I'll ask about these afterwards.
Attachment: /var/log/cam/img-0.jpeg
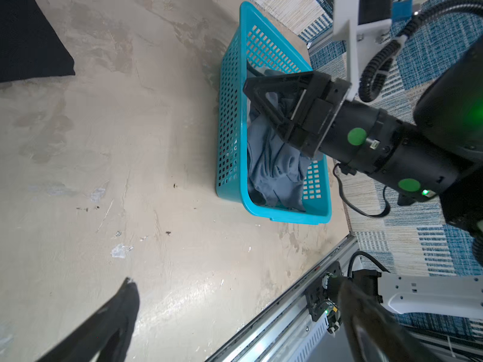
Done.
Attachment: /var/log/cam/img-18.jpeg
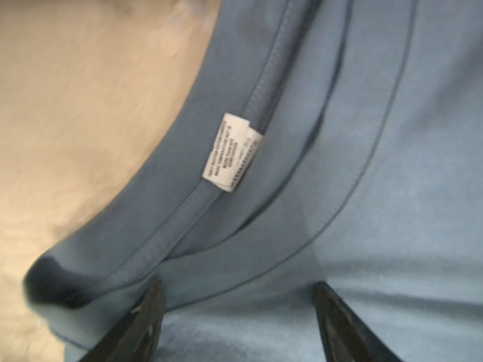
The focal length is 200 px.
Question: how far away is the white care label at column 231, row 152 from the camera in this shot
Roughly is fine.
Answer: Looks like 0.09 metres.

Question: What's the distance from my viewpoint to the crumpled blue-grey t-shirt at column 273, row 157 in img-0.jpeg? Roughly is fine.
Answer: About 0.33 metres.

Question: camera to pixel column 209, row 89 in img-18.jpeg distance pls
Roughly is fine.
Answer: 0.08 metres, roughly.

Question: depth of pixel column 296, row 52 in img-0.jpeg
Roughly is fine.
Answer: Pixel column 296, row 52 in img-0.jpeg sits about 0.45 metres away.

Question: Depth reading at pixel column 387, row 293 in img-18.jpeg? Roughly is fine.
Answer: Somewhere near 0.09 metres.

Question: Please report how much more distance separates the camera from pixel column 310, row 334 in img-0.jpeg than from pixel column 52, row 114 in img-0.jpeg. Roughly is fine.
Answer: Just about 0.24 metres.

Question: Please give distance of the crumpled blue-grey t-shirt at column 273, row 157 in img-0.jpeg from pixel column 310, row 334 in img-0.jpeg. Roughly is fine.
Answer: Looks like 0.40 metres.

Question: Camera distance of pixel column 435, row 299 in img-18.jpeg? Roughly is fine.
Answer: Roughly 0.09 metres.

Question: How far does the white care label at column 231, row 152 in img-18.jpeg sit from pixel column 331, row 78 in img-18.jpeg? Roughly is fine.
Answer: That's roughly 0.05 metres.

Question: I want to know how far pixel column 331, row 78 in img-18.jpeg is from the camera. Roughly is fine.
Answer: The camera is 0.08 metres from pixel column 331, row 78 in img-18.jpeg.

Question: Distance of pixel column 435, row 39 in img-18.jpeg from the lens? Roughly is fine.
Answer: Around 0.07 metres.

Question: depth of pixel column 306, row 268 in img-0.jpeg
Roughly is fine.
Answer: It's 0.51 metres away.

